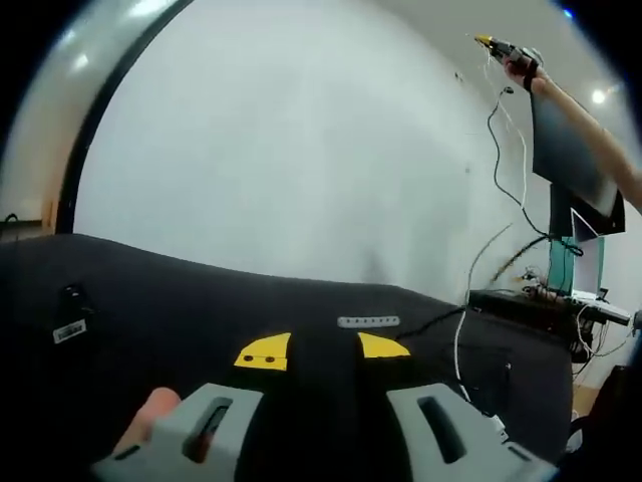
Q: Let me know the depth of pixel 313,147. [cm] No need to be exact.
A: 60 cm
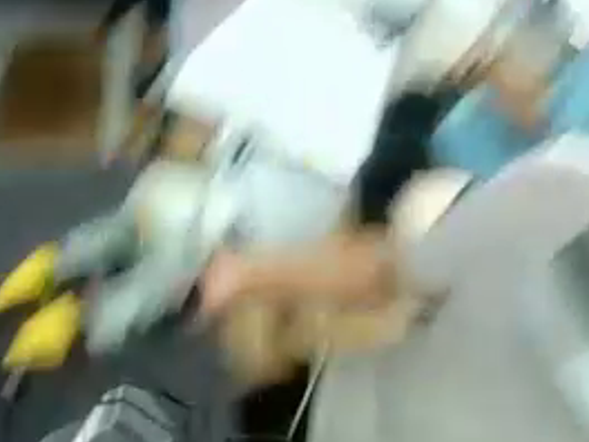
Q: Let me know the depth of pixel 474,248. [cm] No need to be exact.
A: 47 cm
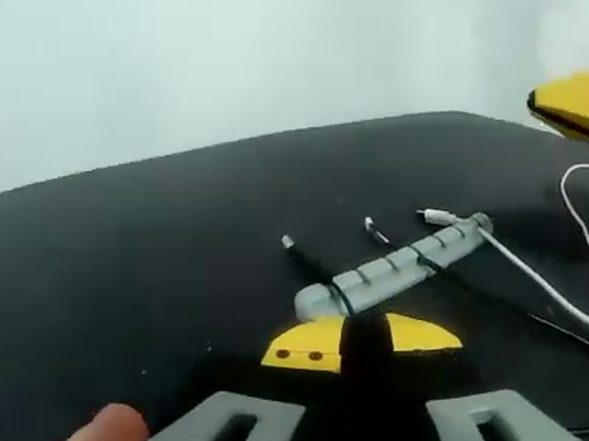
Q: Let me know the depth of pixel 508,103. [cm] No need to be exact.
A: 56 cm
